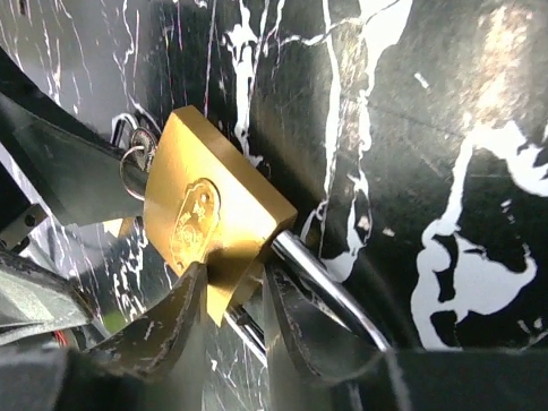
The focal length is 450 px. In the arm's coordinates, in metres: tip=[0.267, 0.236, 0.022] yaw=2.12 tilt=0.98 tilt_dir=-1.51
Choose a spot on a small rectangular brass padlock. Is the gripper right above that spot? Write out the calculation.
Small rectangular brass padlock: pixel (212, 212)
Where the gripper would land: (235, 266)
Gap right in the picture ≈ -0.002 m
Gap up in the picture ≈ 0.021 m
Picture right, in the arm's axes = (cos(yaw), sin(yaw)) = (cos(2.12), sin(2.12)) = (-0.522, 0.853)
Picture up, in the arm's axes = (-sin(yaw), cos(yaw)) = (-0.853, -0.522)
Move = gap right × picture right + gap up × picture up = -0.002 × (-0.522, 0.853) + 0.021 × (-0.853, -0.522) = (-0.017, -0.013) m
Target = tip + move = (0.267, 0.236) + (-0.017, -0.013) = (0.250, 0.223) m
Distance to move = √((-0.017)² + (-0.013)²) = 0.021 m
Lined up (within 0.02 m)? 0.021 ≥ 0.02, so no
